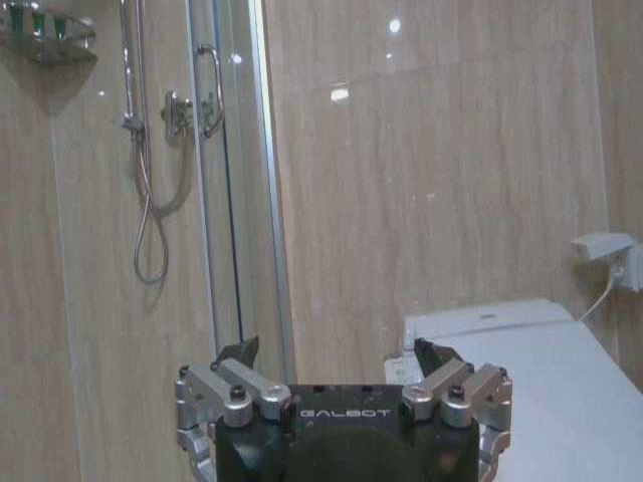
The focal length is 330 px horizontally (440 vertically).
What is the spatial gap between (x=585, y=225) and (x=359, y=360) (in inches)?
29.67

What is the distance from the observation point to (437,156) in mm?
1001

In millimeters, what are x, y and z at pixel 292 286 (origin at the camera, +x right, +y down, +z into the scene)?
(-103, 103, 1058)

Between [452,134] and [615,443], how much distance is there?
0.706 meters

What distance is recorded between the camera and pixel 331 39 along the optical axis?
3.390 ft

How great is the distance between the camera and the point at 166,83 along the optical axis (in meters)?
1.058

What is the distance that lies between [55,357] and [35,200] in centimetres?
40.2

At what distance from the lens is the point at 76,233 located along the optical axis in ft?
3.638

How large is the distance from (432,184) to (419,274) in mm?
217

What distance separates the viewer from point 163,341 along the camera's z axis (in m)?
1.104

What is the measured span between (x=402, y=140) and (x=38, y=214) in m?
1.211

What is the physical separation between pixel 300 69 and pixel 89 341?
1010 millimetres

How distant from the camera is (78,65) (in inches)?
43.71

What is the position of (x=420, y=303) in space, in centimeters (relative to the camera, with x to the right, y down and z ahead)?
(30.5, 14.0, 101.6)

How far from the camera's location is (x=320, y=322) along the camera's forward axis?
3.463 feet

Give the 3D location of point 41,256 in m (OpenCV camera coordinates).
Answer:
(-0.941, 0.030, 1.064)

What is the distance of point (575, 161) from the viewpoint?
0.952m

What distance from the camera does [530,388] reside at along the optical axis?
1.941 ft
